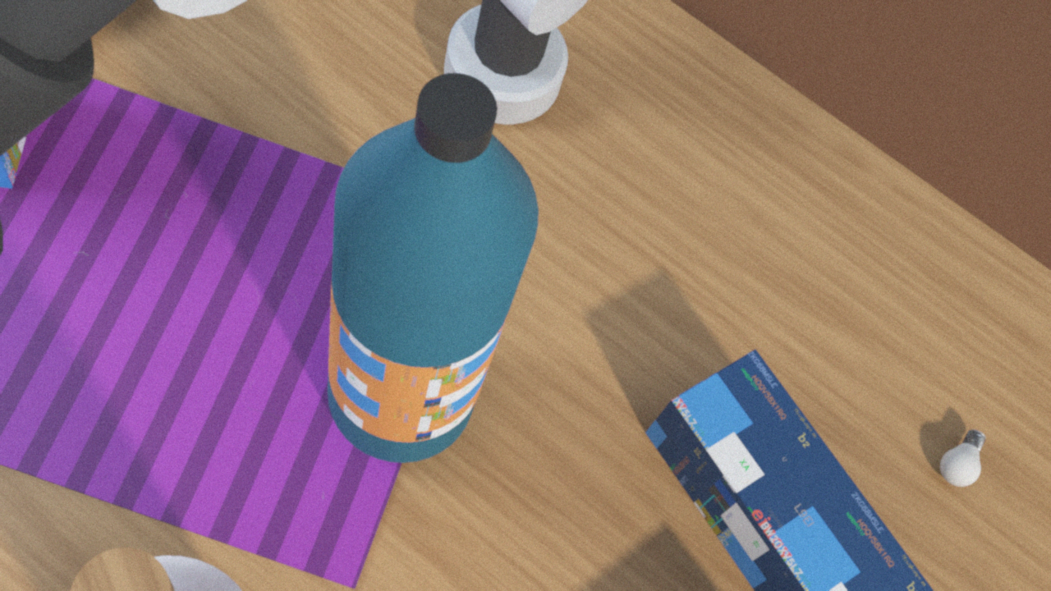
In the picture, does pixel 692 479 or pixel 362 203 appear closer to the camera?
pixel 362 203

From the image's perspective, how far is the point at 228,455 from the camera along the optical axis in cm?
70.0

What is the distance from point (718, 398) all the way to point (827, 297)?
154 millimetres

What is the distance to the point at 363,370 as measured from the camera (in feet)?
1.974

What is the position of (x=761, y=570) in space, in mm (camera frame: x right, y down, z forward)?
(135, 157, 696)

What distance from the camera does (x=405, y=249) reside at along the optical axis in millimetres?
493

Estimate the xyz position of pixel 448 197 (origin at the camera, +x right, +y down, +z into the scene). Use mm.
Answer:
(-30, -38, 476)

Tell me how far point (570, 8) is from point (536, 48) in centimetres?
4.8

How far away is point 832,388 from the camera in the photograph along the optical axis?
0.783m

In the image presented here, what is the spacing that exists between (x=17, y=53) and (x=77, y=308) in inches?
14.81

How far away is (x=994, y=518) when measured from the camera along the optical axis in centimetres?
76.3

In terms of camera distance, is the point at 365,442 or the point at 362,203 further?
the point at 365,442

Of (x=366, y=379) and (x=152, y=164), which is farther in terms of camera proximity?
(x=152, y=164)

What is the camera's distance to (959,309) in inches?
32.38

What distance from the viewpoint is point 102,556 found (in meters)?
0.379

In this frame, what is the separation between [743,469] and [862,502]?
2.77 inches

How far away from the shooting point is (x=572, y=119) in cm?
83.7
